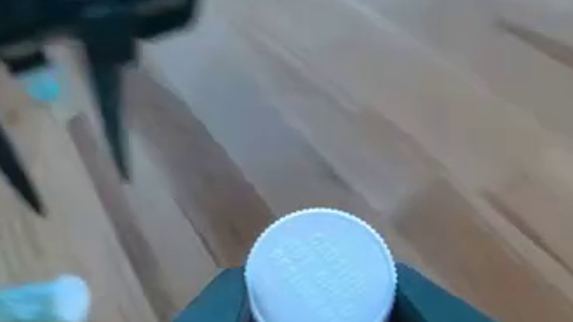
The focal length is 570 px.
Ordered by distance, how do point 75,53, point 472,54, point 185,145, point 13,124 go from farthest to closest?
point 75,53 > point 13,124 > point 185,145 > point 472,54

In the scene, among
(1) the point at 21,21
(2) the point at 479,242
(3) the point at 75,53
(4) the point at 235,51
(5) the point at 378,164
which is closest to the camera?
(1) the point at 21,21

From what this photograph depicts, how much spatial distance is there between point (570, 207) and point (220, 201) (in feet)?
0.626

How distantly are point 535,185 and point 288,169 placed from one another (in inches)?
5.36

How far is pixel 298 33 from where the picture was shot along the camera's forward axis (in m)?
0.414

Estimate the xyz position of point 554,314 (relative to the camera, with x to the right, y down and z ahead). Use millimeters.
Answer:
(117, 67, 247)

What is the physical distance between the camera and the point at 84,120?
440 millimetres

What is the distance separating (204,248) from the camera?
32.9cm

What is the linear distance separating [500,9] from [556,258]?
0.173 metres

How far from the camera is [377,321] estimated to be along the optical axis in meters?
0.092

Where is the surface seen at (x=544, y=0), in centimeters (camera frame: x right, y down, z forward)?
(15.7, -9.8, 35.5)

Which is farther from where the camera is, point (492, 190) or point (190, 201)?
point (190, 201)

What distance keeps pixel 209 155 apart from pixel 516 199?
187mm

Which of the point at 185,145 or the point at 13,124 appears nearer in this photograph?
the point at 185,145

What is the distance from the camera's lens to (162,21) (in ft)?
0.960

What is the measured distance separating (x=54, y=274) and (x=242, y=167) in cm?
14.0

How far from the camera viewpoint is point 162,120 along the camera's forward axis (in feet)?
1.340

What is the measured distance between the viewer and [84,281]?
0.343 metres

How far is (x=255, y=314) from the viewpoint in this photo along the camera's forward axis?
9.4 centimetres

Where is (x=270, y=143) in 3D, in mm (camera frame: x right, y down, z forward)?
(-10, -11, 360)

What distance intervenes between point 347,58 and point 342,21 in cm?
3.8

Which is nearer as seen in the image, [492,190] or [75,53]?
[492,190]

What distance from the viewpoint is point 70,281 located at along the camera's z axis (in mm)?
319
